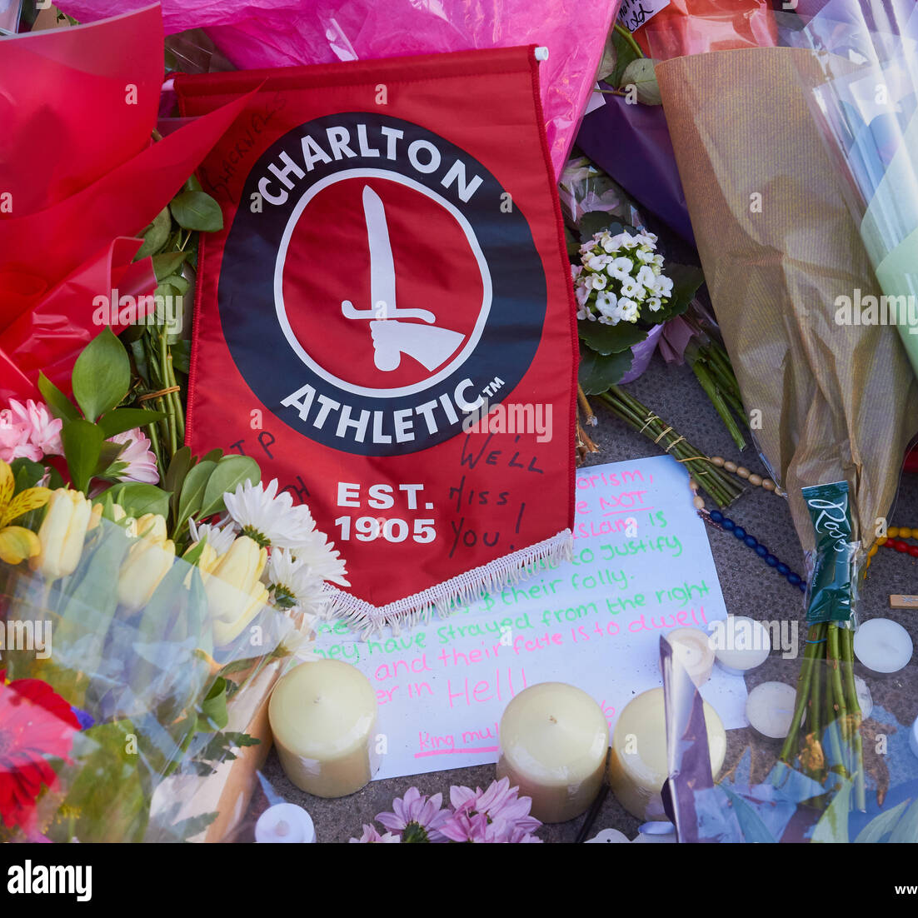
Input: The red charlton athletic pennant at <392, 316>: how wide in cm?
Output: About 25.5 cm across.
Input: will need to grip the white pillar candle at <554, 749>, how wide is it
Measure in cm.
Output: Around 6.3 cm, I'd say.
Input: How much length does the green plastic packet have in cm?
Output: Somewhere around 8.7 cm.
